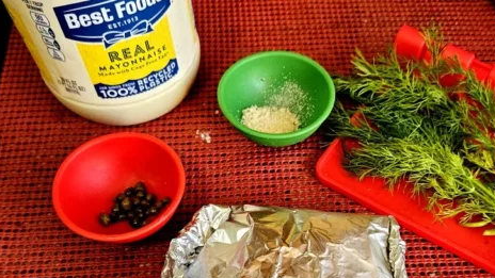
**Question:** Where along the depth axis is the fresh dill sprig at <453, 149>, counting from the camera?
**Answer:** 45.9cm

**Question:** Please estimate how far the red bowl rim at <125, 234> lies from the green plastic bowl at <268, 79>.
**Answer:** 14.5cm

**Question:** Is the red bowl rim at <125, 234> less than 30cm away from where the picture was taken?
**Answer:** nope

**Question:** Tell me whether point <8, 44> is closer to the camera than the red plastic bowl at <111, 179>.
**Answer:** nope

